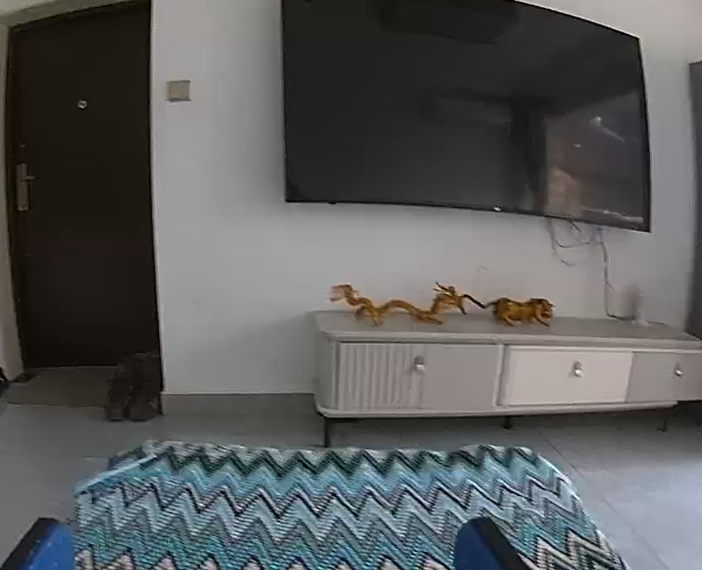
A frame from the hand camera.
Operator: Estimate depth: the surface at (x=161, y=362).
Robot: 2.080 metres
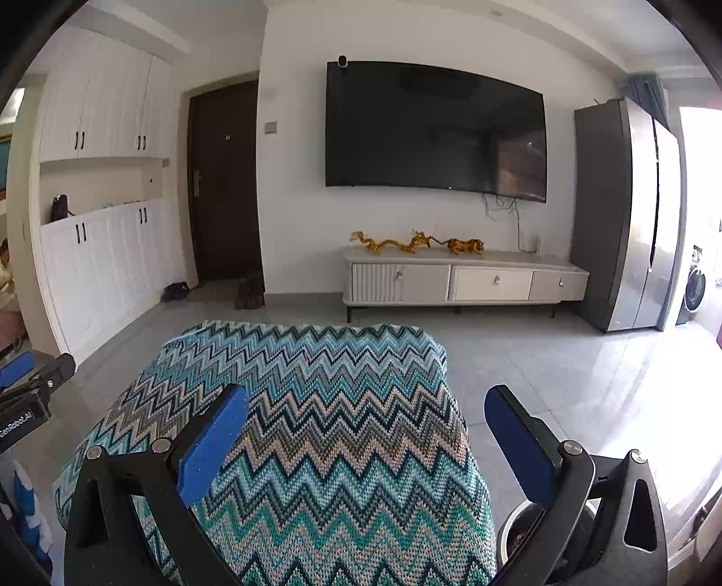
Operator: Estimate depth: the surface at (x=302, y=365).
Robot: 0.508 metres
